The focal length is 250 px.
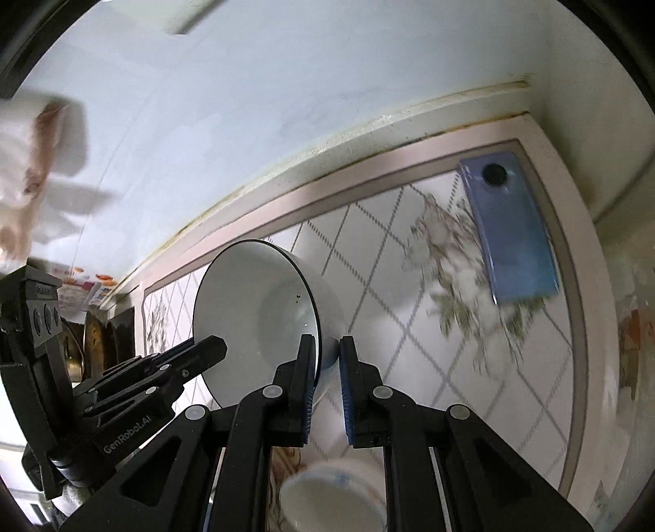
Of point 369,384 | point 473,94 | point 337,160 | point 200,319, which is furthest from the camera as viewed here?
point 337,160

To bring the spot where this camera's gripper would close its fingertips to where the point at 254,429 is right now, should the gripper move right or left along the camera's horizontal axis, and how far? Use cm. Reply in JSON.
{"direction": "left", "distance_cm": 2.1}

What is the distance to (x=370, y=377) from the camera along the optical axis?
86 millimetres

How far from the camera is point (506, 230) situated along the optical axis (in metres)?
0.19

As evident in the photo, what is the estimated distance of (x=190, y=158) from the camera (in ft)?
0.80

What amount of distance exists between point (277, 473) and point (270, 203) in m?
0.39

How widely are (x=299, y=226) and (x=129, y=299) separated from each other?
0.69m

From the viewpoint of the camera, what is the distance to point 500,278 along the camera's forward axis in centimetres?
18.8

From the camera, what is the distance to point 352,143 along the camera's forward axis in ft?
0.84

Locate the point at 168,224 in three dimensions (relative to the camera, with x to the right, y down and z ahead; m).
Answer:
(-0.273, -0.095, 0.370)

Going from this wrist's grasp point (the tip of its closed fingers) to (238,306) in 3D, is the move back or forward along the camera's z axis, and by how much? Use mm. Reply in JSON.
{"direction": "forward", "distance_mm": 32}

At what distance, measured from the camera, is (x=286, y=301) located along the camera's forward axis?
16.8 cm

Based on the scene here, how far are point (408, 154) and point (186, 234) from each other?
1.225 ft

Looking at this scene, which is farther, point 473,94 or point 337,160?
point 337,160

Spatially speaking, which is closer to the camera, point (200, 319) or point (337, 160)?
point (200, 319)

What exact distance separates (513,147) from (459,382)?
249 mm

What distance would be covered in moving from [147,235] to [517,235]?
1.811 feet

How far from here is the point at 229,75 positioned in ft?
0.50

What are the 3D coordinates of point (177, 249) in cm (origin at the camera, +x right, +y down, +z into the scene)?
(-29.5, -5.8, 43.8)

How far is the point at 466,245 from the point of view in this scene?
0.689ft

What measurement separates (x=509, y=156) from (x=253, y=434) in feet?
0.98

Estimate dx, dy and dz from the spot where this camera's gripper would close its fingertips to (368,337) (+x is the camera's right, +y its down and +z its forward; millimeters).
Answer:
(41, 22, 116)

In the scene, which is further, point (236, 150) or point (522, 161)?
point (236, 150)

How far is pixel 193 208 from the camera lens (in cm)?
34.7

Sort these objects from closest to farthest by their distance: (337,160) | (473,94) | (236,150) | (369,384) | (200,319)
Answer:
(369,384), (200,319), (473,94), (236,150), (337,160)

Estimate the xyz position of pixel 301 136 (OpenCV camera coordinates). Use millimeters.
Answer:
(-27, -160, 249)

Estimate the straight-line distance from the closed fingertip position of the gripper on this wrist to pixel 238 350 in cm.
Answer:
7.4
